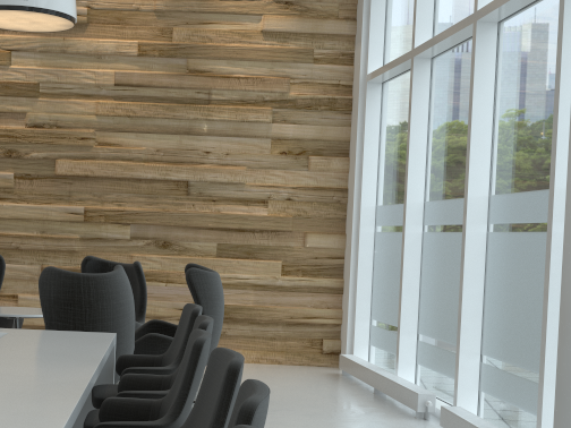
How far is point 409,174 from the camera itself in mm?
9434

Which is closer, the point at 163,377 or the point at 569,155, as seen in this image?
the point at 569,155

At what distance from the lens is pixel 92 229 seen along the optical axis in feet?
36.2

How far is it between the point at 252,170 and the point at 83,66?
7.21 ft

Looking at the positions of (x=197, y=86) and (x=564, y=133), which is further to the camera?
(x=197, y=86)

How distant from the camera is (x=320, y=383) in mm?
9863

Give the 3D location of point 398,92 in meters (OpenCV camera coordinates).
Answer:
(1.13, -1.23, 10.44)

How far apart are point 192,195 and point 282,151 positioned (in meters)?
1.12

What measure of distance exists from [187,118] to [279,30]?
1398 mm

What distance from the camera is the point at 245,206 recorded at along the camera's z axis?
1115 centimetres

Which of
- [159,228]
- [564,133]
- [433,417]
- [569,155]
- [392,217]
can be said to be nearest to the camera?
[569,155]

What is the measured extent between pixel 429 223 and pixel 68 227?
410 centimetres

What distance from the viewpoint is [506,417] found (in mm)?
7262

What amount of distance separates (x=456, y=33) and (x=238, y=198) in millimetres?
3598

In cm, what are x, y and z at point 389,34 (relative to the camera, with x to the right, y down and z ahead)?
(108, -189, 1086)

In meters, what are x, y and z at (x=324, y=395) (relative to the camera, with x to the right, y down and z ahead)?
(0.35, 1.64, 9.07)

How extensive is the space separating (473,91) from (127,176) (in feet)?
14.7

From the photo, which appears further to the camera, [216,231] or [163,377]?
[216,231]

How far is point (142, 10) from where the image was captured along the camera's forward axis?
1113 centimetres

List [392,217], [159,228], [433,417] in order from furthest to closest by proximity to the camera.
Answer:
[159,228] → [392,217] → [433,417]

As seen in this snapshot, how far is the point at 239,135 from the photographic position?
36.7 feet

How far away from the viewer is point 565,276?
4.13 metres

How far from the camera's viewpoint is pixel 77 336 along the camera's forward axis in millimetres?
6022
